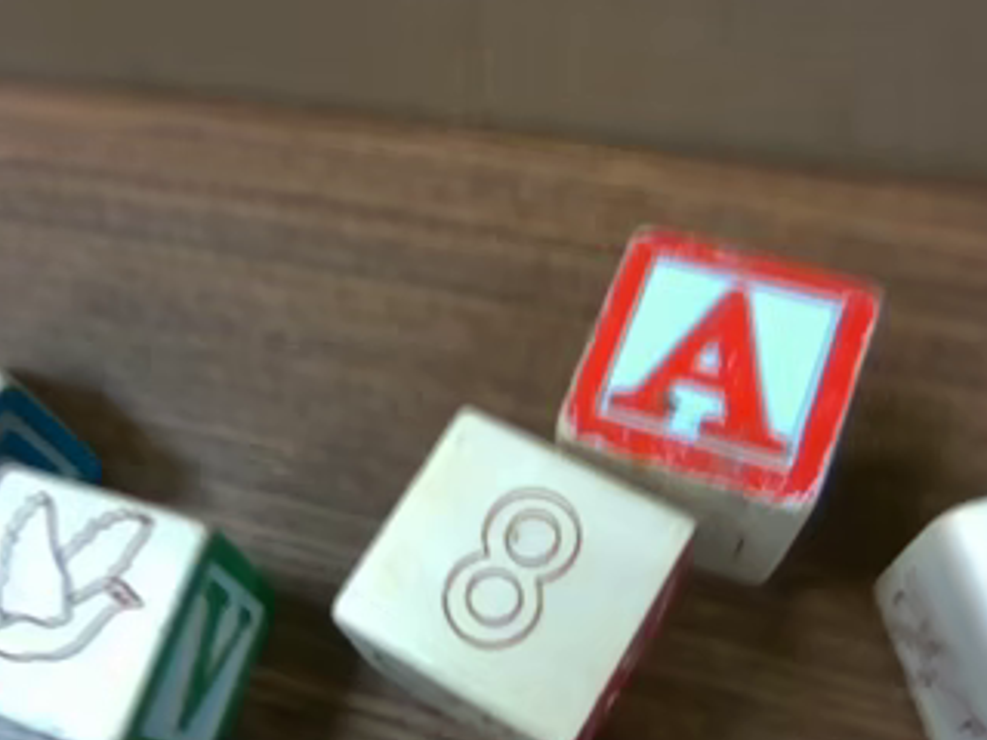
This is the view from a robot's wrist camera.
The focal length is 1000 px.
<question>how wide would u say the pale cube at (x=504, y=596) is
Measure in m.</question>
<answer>I'd estimate 0.031 m.</answer>
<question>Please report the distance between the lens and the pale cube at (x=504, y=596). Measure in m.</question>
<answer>Around 0.110 m.</answer>
